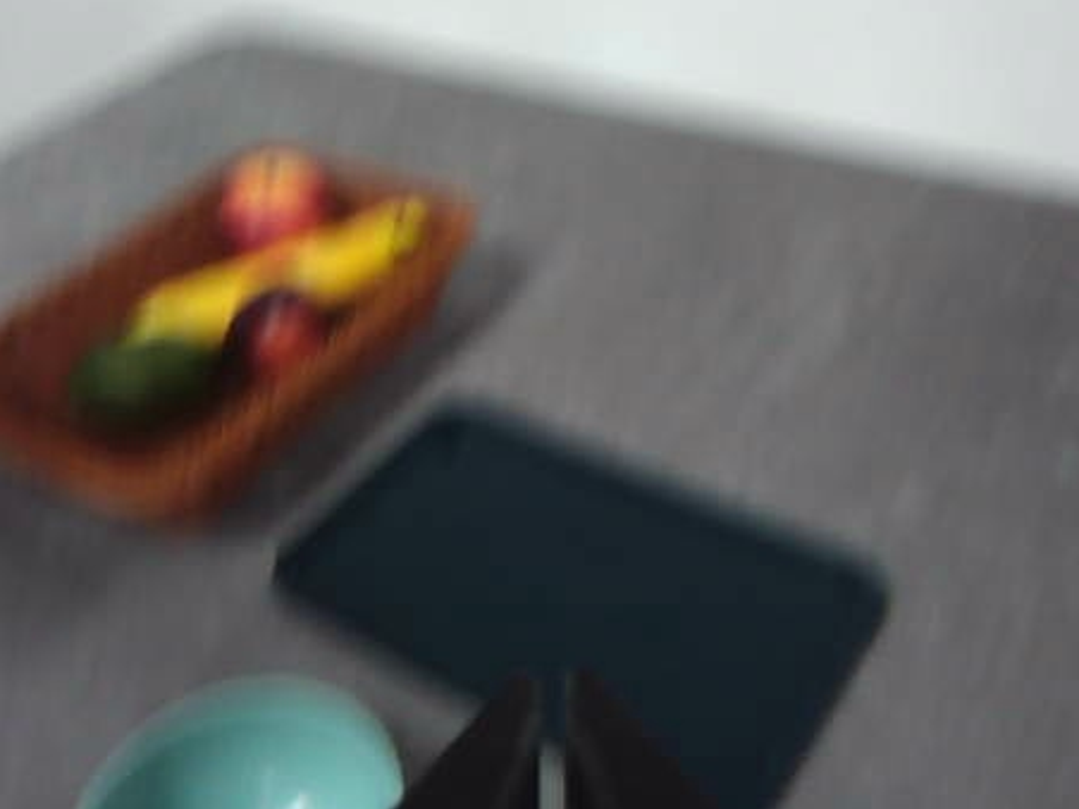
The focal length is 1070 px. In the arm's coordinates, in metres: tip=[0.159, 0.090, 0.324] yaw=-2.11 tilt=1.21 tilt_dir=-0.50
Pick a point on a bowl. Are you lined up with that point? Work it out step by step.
Bowl: pixel (249, 786)
Going straight down, the gripper lands: below the image
Offset right in the image ≈ -0.148 m
Offset up in the image ≈ 0.161 m
Image right, in the arm's axes = (cos(yaw), sin(yaw)) = (cos(-2.11), sin(-2.11)) = (-0.513, -0.858)
Image up, in the arm's axes = (-sin(yaw), cos(yaw)) = (0.858, -0.513)
Move = offset right × image right + offset up × image up = -0.148 × (-0.513, -0.858) + 0.161 × (0.858, -0.513) = (0.214, 0.044) m
New position = tip + move = (0.159, 0.090) + (0.214, 0.044) = (0.373, 0.134) m
Length of the move = √(0.214² + 0.044²) = 0.218 m
Lined up (within 0.02 m)? 0.218 ≥ 0.02, so no
